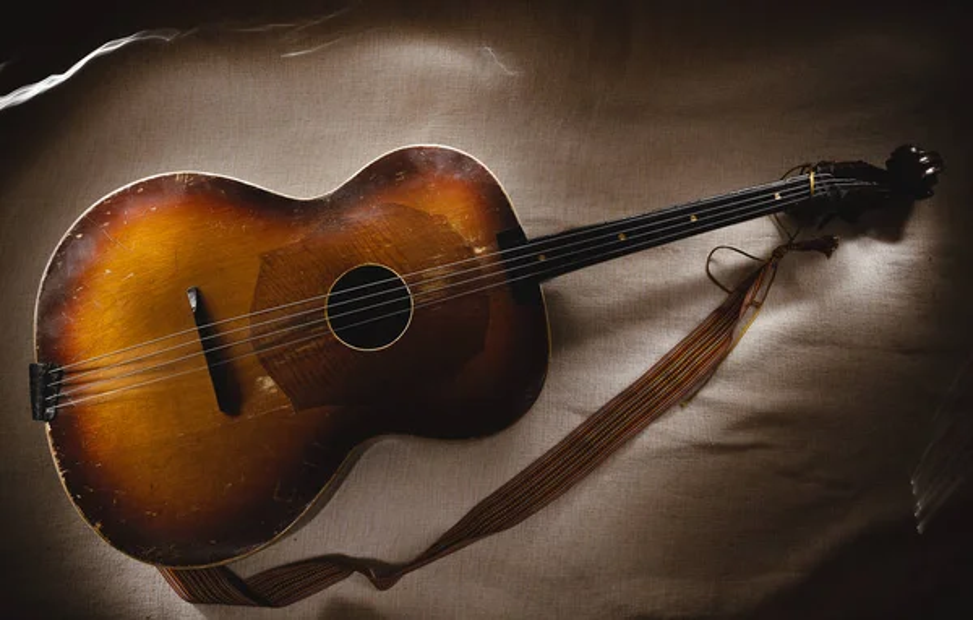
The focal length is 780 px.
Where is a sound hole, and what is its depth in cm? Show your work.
Position in the image: (368, 307)
Endpoints: (341, 340), (398, 275)
Size in pixels = √((398 − 341)² + (340 − 275)²) = 86 px
Actual size ≈ 8.4 cm
Depth = focal length × actual size / size in pixels = 780 × 8.4 / 86 = 76.2 cm
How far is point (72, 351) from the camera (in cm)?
73.3
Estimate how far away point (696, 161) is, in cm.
92.2
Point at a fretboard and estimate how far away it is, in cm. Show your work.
Position in the image: (655, 229)
Endpoints: (506, 268), (831, 180)
Size in pixels = √((831 − 506)² + (268 − 180)²) = 337 px
Actual size ≈ 33.6 cm
Depth = focal length × actual size / size in pixels = 780 × 33.6 / 337 = 77.8 cm
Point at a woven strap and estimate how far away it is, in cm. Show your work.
Position in the image: (534, 476)
Endpoints: (193, 602), (835, 242)
Size in pixels = √((835 − 193)² + (602 − 242)²) = 736 px
Actual size ≈ 80.5 cm
Depth = focal length × actual size / size in pixels = 780 × 80.5 / 736 = 85.3 cm
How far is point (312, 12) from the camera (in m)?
0.914
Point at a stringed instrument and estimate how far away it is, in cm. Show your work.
Position in the image: (317, 328)
Endpoints: (38, 419), (933, 153)
Size in pixels = √((933 − 38)² + (419 − 153)²) = 934 px
Actual size ≈ 90.3 cm
Depth = focal length × actual size / size in pixels = 780 × 90.3 / 934 = 75.4 cm
